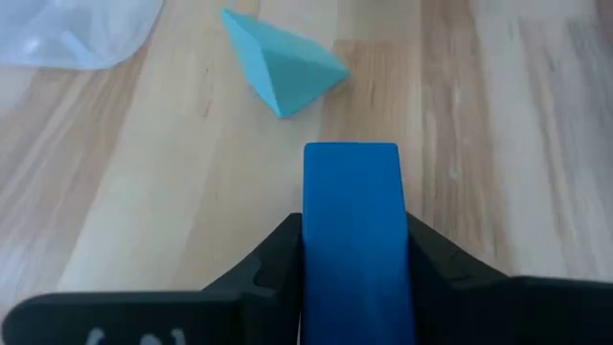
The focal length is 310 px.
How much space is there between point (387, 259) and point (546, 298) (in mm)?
42

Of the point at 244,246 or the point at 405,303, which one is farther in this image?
the point at 244,246

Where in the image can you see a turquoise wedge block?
[283, 62]

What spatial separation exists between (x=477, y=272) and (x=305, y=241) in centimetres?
4.0

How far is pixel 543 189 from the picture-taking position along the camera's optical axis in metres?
0.14

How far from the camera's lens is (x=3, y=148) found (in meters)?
0.17

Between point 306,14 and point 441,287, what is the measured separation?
0.571 ft

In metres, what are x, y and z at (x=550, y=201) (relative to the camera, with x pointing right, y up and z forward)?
(0.105, -0.012, 0.136)

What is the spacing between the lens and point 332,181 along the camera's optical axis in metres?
0.09

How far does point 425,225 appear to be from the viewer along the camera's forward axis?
0.09m

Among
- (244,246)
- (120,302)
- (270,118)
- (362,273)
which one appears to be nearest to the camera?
(120,302)

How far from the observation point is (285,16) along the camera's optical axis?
0.617 ft

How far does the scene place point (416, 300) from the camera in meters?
0.08

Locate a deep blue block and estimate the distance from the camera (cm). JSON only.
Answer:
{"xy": [350, 207], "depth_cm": 8.5}

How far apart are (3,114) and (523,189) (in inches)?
10.68

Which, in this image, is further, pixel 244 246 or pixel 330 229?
pixel 244 246

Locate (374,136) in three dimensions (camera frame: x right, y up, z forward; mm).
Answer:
(32, 18, 154)

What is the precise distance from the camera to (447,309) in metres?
0.06

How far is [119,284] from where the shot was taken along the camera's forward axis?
135mm
